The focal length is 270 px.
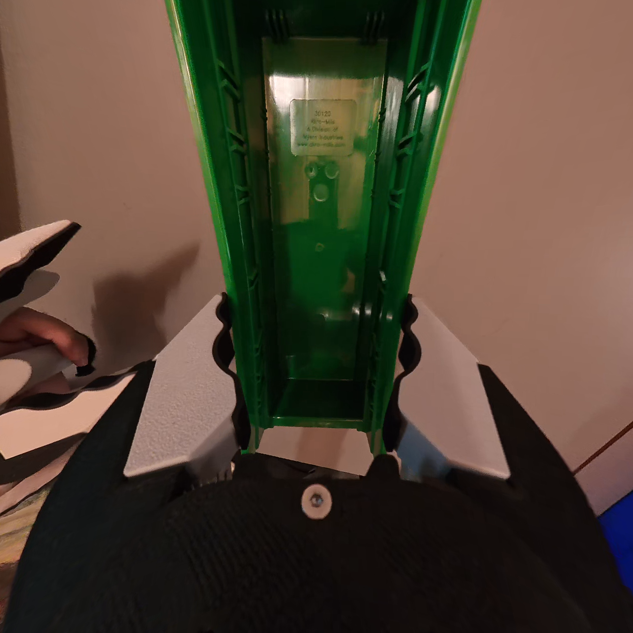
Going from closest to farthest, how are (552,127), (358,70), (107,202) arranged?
(358,70)
(552,127)
(107,202)

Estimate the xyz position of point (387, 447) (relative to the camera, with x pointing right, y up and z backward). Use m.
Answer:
(0.021, -0.040, -0.080)

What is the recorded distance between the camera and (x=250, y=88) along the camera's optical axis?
0.14m

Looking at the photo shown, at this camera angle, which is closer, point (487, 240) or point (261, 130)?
point (261, 130)

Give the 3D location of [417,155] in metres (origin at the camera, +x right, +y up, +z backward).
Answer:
(0.043, 0.069, -0.114)

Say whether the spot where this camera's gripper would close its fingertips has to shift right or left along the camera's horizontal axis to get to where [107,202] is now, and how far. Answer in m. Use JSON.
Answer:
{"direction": "left", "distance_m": 0.183}

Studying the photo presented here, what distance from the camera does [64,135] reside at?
0.21m

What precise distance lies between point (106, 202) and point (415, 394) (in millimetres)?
291

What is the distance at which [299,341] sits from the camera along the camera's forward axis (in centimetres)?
21.9

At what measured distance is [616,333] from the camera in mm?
276

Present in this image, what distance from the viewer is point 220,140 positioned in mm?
113

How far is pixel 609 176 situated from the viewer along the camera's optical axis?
0.699 ft

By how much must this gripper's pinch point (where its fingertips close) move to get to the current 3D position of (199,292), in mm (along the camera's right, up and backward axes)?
(-118, 10, -117)

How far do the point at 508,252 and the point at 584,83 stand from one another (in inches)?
4.74

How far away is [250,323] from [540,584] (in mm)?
138

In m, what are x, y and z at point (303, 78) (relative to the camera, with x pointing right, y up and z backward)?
(-0.007, 0.136, -0.152)

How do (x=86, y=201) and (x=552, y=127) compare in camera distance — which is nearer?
(x=552, y=127)

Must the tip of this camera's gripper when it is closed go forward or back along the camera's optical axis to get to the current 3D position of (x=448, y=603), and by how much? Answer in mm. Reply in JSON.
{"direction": "back", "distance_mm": 114}

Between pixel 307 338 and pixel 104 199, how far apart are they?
215mm

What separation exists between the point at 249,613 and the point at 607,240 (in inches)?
13.74

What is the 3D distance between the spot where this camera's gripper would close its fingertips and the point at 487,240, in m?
0.18

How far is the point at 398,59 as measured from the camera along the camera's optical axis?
0.13m

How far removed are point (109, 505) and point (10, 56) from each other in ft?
1.04

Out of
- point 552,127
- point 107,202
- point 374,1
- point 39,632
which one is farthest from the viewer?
point 107,202

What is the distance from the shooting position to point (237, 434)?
0.07 meters

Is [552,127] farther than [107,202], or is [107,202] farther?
[107,202]

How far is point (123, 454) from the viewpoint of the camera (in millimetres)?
61
